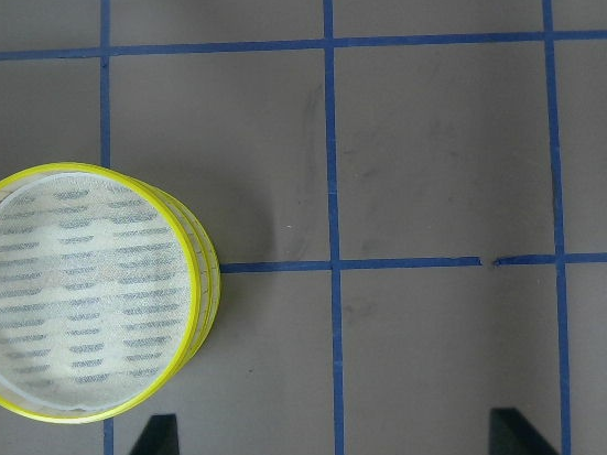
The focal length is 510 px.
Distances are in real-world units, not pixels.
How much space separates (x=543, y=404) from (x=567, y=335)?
7.7 cm

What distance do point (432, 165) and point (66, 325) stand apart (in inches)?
15.39

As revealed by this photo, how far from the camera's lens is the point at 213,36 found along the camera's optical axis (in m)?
0.545

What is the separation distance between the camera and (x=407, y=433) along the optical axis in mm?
534

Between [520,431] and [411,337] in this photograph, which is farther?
[411,337]

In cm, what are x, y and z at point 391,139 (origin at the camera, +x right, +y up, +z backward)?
(9.3, 9.4, -54.2)

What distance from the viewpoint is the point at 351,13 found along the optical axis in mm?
546

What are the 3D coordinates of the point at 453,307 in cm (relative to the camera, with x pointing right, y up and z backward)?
(15.8, -8.5, -53.8)

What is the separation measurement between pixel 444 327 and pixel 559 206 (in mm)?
176

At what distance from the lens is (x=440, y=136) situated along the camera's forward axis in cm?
54.2

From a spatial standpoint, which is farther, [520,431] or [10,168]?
[10,168]

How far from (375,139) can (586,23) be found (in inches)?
10.14

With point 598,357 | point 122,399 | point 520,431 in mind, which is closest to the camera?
point 520,431

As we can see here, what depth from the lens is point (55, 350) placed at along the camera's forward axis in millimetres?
450

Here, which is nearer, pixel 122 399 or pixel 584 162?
pixel 122 399

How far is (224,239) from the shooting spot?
0.540m

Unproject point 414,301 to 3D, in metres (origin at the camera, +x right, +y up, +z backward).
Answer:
(0.117, -0.078, -0.538)

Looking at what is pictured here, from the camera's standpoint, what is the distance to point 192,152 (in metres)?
0.542

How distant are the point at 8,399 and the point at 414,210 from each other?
16.37 inches

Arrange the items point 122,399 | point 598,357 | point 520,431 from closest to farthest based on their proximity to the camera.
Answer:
point 520,431
point 122,399
point 598,357

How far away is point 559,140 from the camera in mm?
542

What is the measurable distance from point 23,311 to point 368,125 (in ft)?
1.246

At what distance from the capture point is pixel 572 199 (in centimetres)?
54.0
